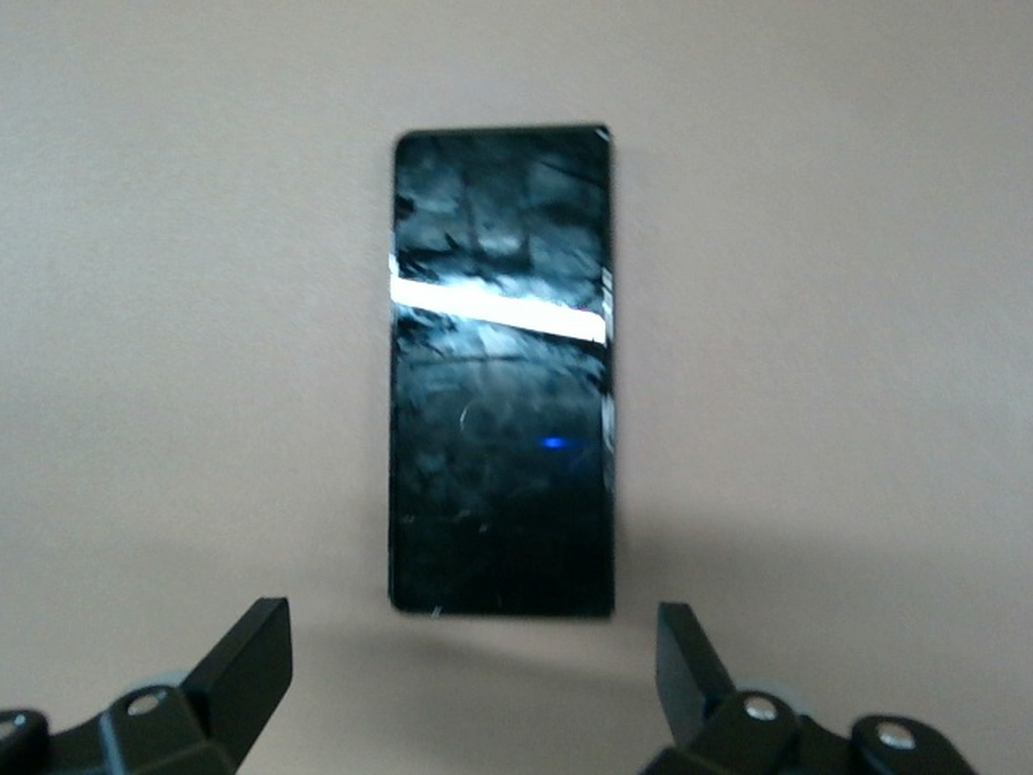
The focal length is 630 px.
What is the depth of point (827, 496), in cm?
20.4
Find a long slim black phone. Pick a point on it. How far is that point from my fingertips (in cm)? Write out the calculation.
Where the fingertips would meet: pixel (479, 617), depth: about 16.4 cm
Long slim black phone: pixel (504, 372), depth: about 20.0 cm
Ahead = object depth - fingertip depth = 20.0 - 16.4 = 3.6 cm
Right of the fingertips: about 0.6 cm
Down from the fingertips: about -6.5 cm
Total distance = sqrt(ahead^2 + right^2 + down^2) = sqrt(3.6^2 + 0.6^2 + (-6.5)^2) = 7.5 cm
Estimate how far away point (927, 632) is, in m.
0.201
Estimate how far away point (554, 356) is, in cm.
19.9
